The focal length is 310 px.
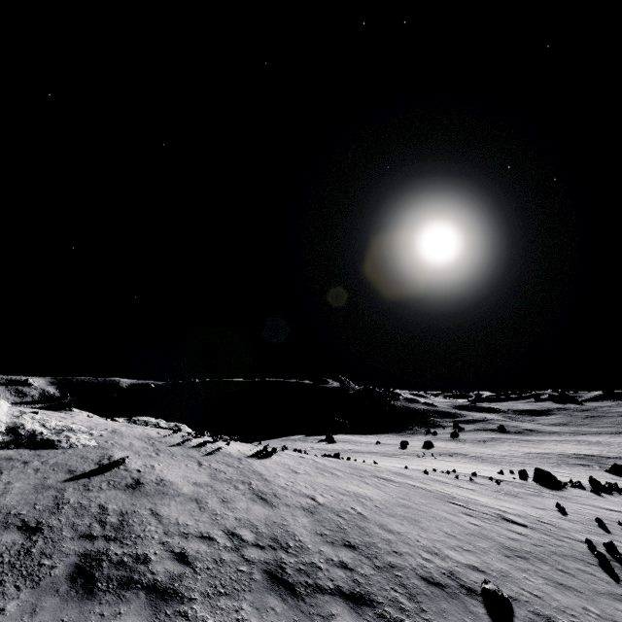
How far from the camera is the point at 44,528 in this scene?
767 centimetres

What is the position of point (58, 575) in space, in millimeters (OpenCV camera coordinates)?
(-5138, 5395, 6336)

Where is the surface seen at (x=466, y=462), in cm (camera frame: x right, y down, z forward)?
(1878, 1819, 3744)

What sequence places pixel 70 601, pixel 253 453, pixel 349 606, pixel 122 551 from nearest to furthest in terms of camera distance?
pixel 70 601, pixel 349 606, pixel 122 551, pixel 253 453

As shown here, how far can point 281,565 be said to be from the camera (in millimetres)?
7883

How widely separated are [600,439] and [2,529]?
8957 cm

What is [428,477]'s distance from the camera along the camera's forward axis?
20.5 metres

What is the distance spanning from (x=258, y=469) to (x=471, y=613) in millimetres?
9444

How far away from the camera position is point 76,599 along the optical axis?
19.3 ft

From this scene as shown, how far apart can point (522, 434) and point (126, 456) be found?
86.2 meters

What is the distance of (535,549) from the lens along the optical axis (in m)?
11.1

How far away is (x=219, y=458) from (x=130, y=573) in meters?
8.49

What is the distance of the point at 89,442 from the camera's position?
13.6m

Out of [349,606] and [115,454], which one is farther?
[115,454]

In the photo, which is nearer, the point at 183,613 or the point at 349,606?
the point at 183,613

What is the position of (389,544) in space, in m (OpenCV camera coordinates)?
(2.45, 7.32, 9.74)

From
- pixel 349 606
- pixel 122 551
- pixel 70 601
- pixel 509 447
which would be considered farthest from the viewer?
pixel 509 447

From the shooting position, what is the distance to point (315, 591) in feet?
23.5

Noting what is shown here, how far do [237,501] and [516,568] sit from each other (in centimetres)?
903

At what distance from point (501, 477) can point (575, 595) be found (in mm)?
20167

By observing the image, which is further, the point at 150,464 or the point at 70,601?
the point at 150,464

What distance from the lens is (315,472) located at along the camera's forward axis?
52.0ft

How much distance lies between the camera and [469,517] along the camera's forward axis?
13148 mm
